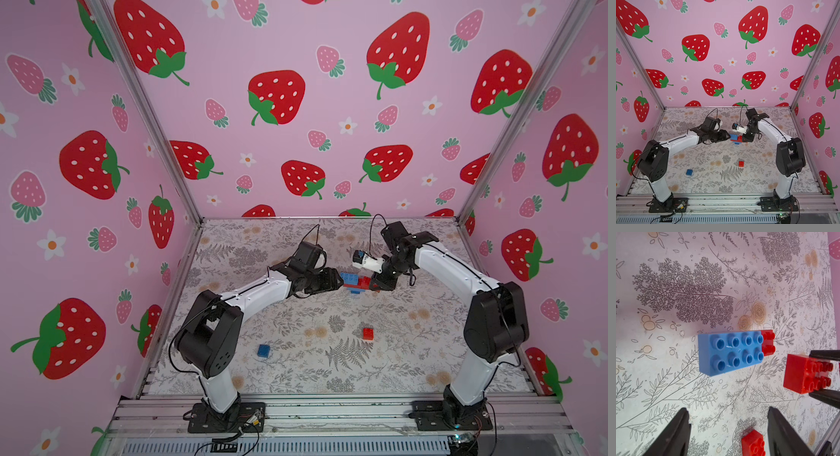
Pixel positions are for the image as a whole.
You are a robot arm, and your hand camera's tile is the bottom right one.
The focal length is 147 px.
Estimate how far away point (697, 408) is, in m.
0.195
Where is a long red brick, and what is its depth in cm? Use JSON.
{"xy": [808, 374], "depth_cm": 14.3}
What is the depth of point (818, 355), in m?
0.150
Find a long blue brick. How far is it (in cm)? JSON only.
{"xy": [731, 352], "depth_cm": 12.9}
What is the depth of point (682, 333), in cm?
18.5
